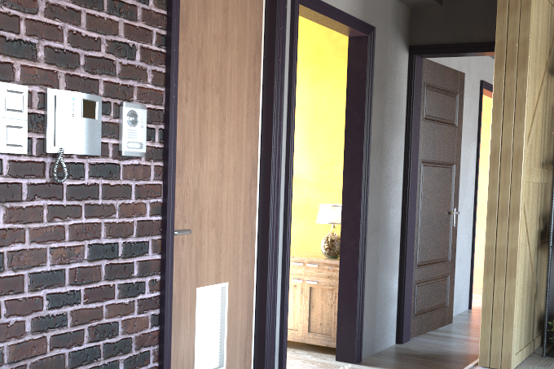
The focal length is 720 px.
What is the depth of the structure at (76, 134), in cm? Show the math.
Edge pixels: (64, 89), (62, 181)
Physical size: about 37.8 cm
Apparent size = sqrt((64 - 62)^2 + (181 - 89)^2) = 92 px
Depth = focal length * physical size / apparent size = 720 * 37.8 / 92 = 295.8 cm
